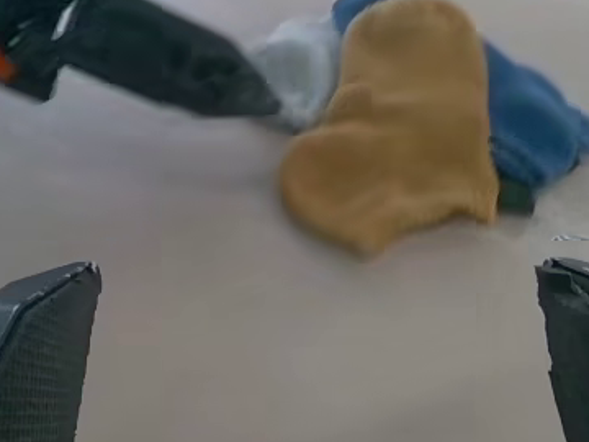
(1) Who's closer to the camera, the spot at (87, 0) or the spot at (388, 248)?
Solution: the spot at (87, 0)
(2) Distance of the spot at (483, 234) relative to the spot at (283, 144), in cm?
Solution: about 10.1 cm
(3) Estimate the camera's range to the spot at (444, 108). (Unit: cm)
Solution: about 30.4 cm
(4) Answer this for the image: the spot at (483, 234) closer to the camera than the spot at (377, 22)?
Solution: yes
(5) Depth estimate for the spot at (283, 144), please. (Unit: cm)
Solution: about 31.4 cm
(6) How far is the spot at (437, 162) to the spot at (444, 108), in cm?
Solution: about 3.1 cm
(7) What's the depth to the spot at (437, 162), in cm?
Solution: about 29.0 cm
